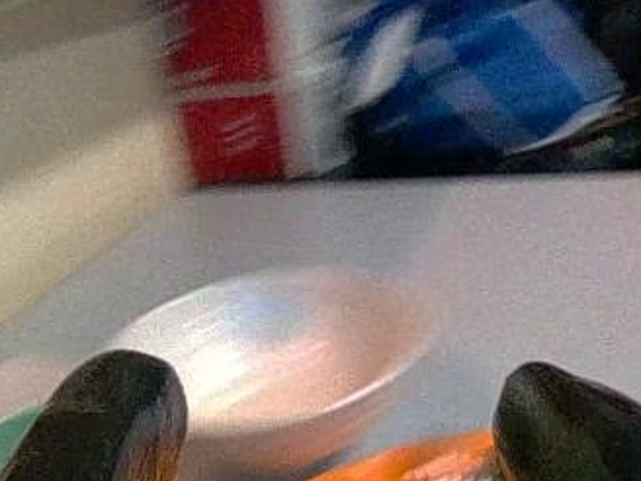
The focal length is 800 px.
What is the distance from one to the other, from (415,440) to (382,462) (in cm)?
4.0

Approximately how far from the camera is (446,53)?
94.5 cm

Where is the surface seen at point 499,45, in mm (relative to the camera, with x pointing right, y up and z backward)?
(203, 219, -949)

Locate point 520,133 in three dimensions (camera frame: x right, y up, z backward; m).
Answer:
(0.229, 0.120, -0.948)

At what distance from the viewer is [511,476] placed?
9.3 cm

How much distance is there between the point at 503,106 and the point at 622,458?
90.9cm

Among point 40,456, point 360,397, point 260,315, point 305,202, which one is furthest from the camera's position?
point 305,202

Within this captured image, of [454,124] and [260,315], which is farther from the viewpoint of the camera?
[454,124]

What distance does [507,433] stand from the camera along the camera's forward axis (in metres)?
0.096

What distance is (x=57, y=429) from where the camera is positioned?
0.070m

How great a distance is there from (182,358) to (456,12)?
648mm

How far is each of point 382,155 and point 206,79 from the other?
228 mm

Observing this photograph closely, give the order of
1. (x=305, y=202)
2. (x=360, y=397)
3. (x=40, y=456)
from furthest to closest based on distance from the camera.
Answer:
(x=305, y=202) → (x=360, y=397) → (x=40, y=456)

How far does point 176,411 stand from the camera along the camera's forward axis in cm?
9.6

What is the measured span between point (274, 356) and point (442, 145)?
54.9 cm

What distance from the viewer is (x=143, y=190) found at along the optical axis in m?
0.911

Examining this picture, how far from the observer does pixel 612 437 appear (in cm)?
7.3

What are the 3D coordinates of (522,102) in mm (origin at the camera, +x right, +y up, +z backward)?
(229, 155, -944)

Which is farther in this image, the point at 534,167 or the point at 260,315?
the point at 534,167

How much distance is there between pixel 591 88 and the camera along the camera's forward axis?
95.5 cm

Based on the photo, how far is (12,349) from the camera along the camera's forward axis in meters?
0.604

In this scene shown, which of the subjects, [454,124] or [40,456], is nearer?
[40,456]

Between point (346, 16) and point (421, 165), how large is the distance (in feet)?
0.767
